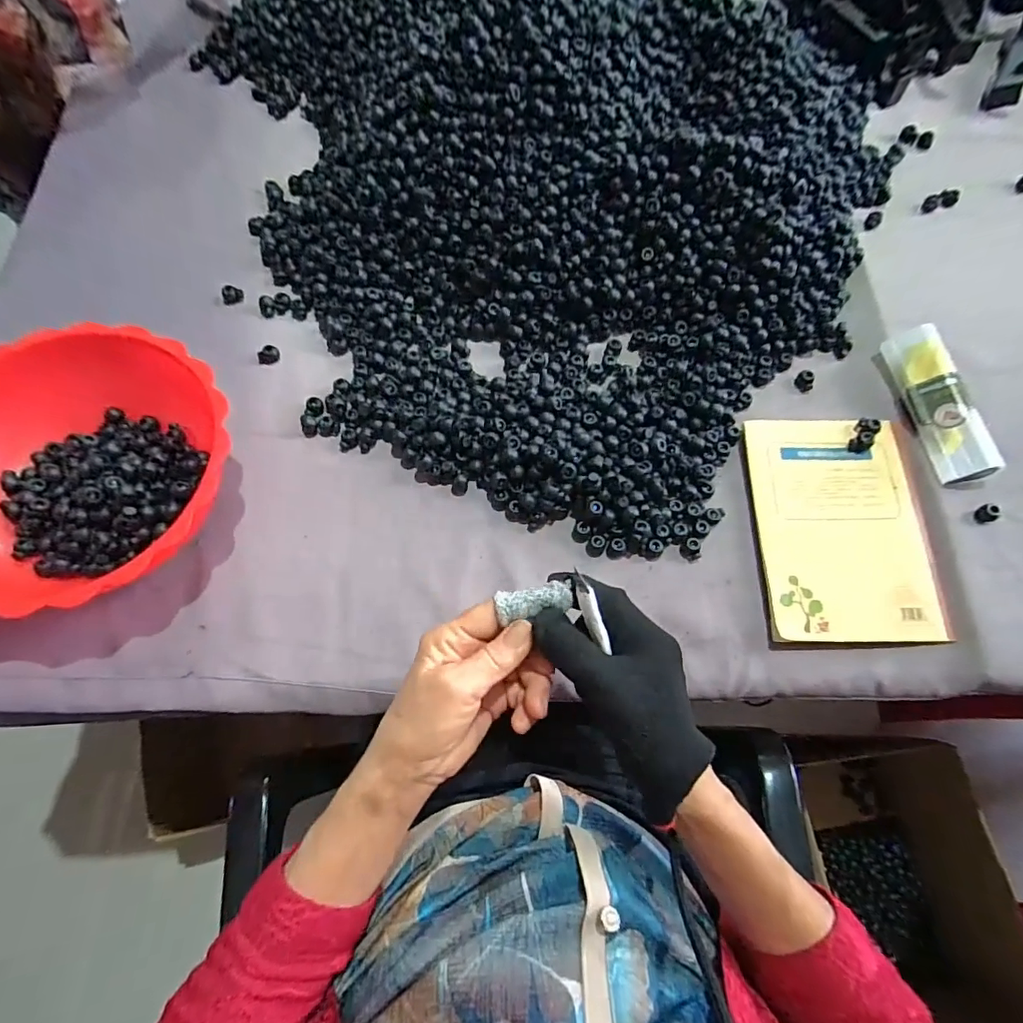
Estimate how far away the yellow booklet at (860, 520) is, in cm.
43.5
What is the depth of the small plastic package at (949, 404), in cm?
45.2
